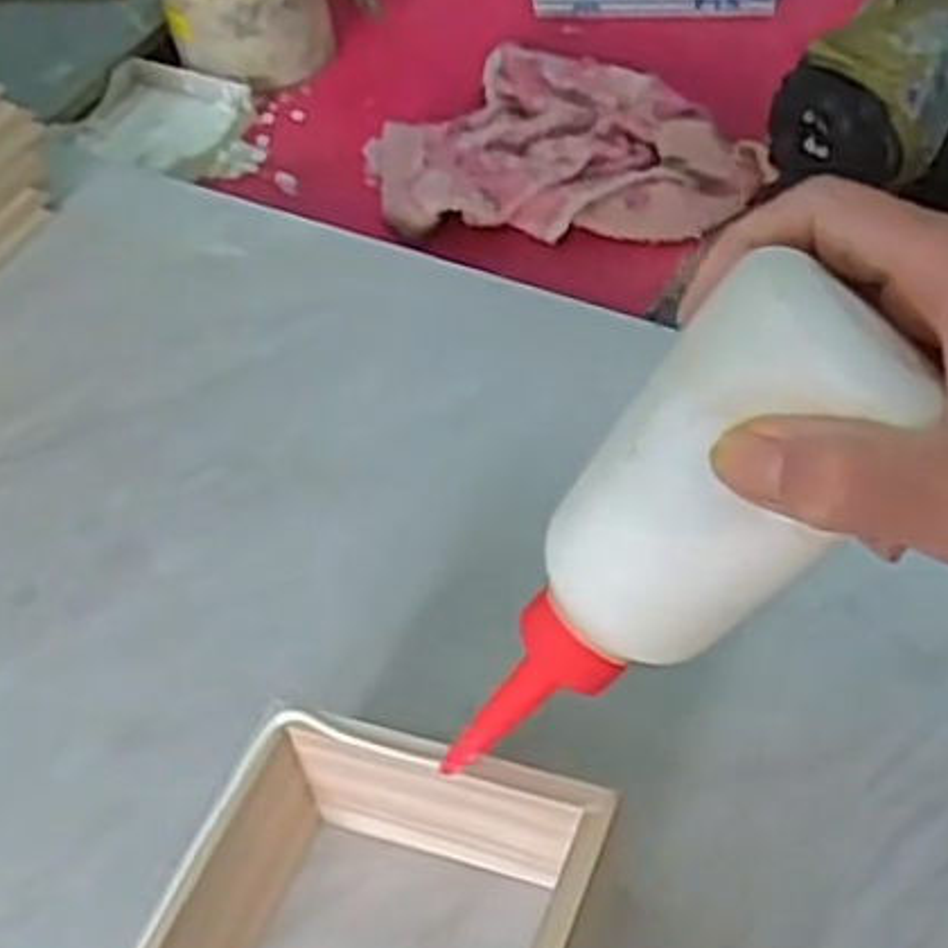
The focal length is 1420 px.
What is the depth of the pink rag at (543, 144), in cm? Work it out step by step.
Edges: (365, 150), (769, 165)
Real size ≈ 18.3 cm
Size in the image = sqrt((769 - 365)^2 + (165 - 150)^2) = 404 px
Depth = focal length * real size / size in the image = 1420 * 18.3 / 404 = 64.3 cm
